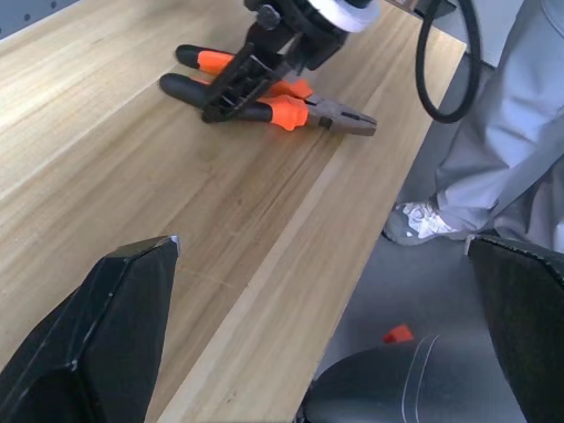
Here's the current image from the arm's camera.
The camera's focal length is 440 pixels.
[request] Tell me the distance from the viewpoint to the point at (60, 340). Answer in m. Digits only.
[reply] 0.063
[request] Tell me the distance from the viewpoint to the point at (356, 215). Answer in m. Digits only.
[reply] 0.286
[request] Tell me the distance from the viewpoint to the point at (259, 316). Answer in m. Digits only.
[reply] 0.239
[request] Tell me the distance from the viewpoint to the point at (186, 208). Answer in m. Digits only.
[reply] 0.266
